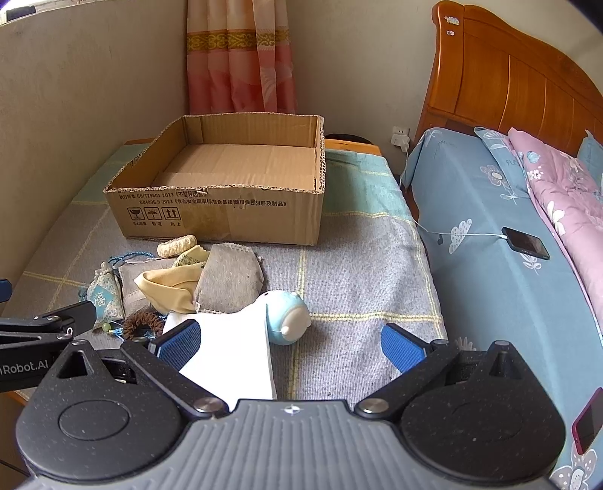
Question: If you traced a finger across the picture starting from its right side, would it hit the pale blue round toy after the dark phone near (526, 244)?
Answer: yes

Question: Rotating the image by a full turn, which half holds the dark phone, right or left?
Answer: right

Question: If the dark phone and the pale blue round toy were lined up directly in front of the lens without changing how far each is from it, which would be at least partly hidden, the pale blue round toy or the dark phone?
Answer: the dark phone

